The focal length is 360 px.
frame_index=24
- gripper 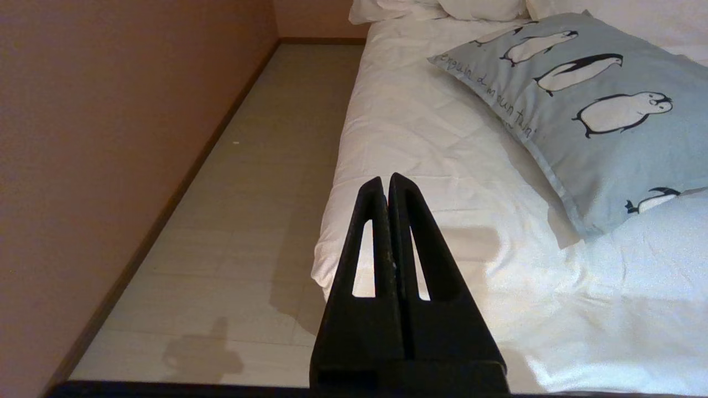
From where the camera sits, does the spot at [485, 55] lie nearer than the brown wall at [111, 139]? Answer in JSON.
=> {"answer": true}
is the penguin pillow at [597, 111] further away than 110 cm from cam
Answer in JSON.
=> {"answer": false}
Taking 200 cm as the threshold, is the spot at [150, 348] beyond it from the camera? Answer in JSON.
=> {"answer": false}
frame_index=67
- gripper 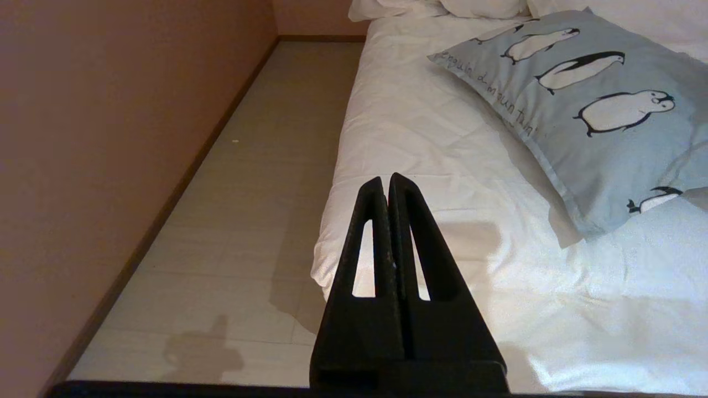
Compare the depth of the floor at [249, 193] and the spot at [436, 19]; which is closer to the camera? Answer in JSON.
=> {"answer": "spot at [436, 19]"}
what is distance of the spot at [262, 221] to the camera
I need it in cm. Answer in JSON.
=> {"answer_cm": 128.7}
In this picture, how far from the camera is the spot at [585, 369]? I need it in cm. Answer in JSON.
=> {"answer_cm": 43.6}
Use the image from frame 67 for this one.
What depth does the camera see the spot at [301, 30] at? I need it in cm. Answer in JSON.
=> {"answer_cm": 238.5}
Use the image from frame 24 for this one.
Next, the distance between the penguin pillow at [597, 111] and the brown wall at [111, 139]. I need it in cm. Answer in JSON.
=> {"answer_cm": 116.4}
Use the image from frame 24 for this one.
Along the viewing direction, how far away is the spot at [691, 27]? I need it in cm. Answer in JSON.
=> {"answer_cm": 87.0}
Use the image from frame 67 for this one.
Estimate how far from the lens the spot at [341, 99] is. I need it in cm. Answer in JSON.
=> {"answer_cm": 180.7}
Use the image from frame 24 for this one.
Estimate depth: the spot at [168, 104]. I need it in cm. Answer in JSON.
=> {"answer_cm": 126.7}
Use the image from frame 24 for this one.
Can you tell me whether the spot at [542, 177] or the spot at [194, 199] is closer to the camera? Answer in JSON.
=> {"answer": "spot at [542, 177]"}
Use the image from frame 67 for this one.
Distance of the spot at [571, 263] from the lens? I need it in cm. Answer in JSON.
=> {"answer_cm": 48.8}
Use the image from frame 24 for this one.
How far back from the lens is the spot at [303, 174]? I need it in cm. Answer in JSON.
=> {"answer_cm": 145.2}
